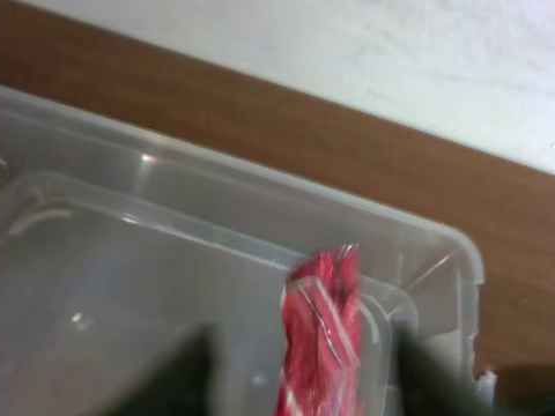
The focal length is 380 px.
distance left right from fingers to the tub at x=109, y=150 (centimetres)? Left by 12.9 centimeters.
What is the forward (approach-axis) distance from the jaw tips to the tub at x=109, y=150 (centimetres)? 16.4 centimeters.
